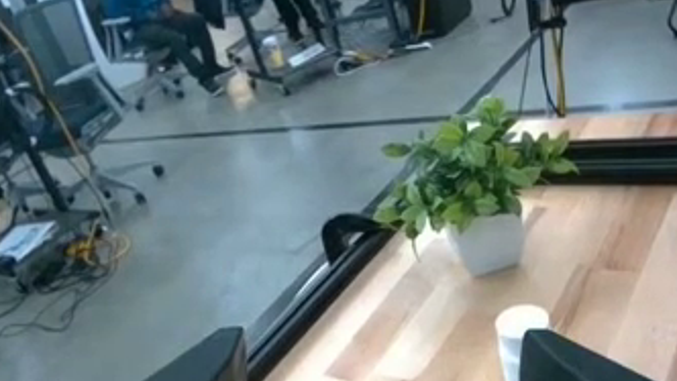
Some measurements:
distance camera to point x=31, y=253: 2.81 metres
pixel of the plant: x=476, y=186
